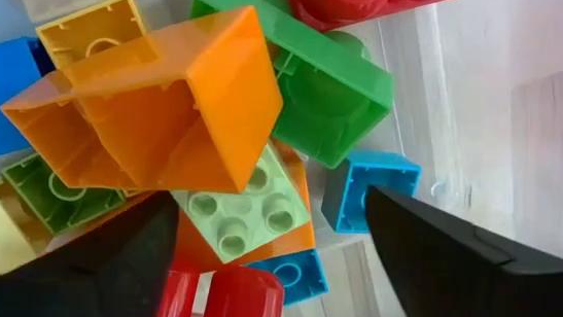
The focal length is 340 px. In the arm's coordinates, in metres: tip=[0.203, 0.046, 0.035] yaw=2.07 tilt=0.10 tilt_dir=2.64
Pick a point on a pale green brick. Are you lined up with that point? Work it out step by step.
Pale green brick: at (245, 211)
Where the gripper would land: (281, 205)
Offset right in the picture: about -0.012 m
Offset up in the picture: about 0.002 m
Picture right, in the arm's axes = (cos(yaw), sin(yaw)) = (cos(2.07), sin(2.07)) = (-0.479, 0.878)
Picture up, in the arm's axes = (-sin(yaw), cos(yaw)) = (-0.878, -0.479)
Move = offset right * picture right + offset up * picture up = -0.012 * (-0.479, 0.878) + 0.002 * (-0.878, -0.479) = (0.004, -0.011) m
Goal = tip + move = (0.203, 0.046) + (0.004, -0.011) = (0.207, 0.035) m
Distance to move = sqrt(0.004^2 + (-0.011)^2) = 0.012 m
Lined up (within 0.02 m)? 0.012 < 0.02, so yes
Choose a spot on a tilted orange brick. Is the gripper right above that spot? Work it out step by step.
Tilted orange brick: at (163, 108)
Where the gripper would land: (281, 205)
Offset right in the picture: about -0.034 m
Offset up in the picture: about 0.034 m
Picture right, in the arm's axes = (cos(yaw), sin(yaw)) = (cos(2.07), sin(2.07)) = (-0.479, 0.878)
Picture up, in the arm's axes = (-sin(yaw), cos(yaw)) = (-0.878, -0.479)
Move = offset right * picture right + offset up * picture up = -0.034 * (-0.479, 0.878) + 0.034 * (-0.878, -0.479) = (-0.014, -0.046) m
Goal = tip + move = (0.203, 0.046) + (-0.014, -0.046) = (0.189, 0.000) m
Distance to move = sqrt((-0.014)^2 + (-0.046)^2) = 0.048 m
Lined up (within 0.02 m)? 0.048 >= 0.02, so no
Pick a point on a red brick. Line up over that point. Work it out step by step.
Red brick: at (224, 304)
Where the gripper would land: (281, 205)
Offset right in the picture: about -0.020 m
Offset up in the picture: about -0.036 m
Picture right, in the arm's axes = (cos(yaw), sin(yaw)) = (cos(2.07), sin(2.07)) = (-0.479, 0.878)
Picture up, in the arm's axes = (-sin(yaw), cos(yaw)) = (-0.878, -0.479)
Move = offset right * picture right + offset up * picture up = -0.020 * (-0.479, 0.878) + (-0.036) * (-0.878, -0.479) = (0.041, 0.000) m
Goal = tip + move = (0.203, 0.046) + (0.041, 0.000) = (0.244, 0.046) m
Distance to move = sqrt(0.041^2 + 0.000^2) = 0.041 m
Lined up to begin with (within 0.02 m)? 0.041 >= 0.02, so no
